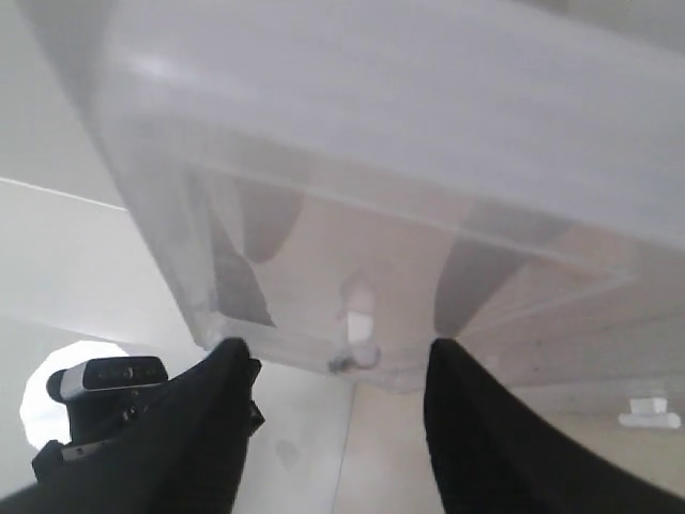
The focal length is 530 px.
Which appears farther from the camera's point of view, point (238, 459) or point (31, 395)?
point (31, 395)

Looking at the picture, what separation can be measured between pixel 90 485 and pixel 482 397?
0.196 feet

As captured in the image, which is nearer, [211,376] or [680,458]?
[211,376]

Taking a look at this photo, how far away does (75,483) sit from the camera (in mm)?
65

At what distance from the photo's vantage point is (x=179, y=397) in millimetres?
88

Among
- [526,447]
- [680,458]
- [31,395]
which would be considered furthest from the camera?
[31,395]

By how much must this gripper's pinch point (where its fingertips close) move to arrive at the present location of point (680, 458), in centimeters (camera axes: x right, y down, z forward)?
(15.8, 7.2, 12.6)

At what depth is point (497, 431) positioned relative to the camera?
0.262ft

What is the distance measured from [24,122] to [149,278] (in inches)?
13.09

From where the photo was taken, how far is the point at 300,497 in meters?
0.857

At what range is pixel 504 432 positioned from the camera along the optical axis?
80 millimetres

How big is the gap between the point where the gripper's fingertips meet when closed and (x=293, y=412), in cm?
82.5

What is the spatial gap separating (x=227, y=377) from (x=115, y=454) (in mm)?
27

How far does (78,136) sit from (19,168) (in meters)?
0.231

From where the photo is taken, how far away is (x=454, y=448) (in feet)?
0.305

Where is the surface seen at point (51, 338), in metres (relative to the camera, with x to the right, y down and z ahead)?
(-0.464, 0.168, 0.859)

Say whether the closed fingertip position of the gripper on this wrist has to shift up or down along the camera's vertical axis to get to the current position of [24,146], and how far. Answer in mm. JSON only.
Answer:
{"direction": "up", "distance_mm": 158}

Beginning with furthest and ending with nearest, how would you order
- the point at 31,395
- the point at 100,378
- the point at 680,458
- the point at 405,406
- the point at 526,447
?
the point at 31,395, the point at 405,406, the point at 100,378, the point at 680,458, the point at 526,447

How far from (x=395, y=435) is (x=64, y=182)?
2.155 feet

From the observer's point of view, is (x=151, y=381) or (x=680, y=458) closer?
(x=680, y=458)

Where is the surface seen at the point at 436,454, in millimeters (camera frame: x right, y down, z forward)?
(18, 42, 101)

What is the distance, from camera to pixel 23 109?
2.133 feet

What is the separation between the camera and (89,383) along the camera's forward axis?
35.9 centimetres

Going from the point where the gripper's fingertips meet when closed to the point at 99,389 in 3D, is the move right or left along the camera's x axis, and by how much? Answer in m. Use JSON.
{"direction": "left", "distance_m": 0.163}

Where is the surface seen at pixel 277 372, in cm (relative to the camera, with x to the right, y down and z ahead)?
(-10.7, 23.7, 91.3)

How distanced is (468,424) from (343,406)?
34.36 inches

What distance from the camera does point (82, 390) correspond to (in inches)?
13.93
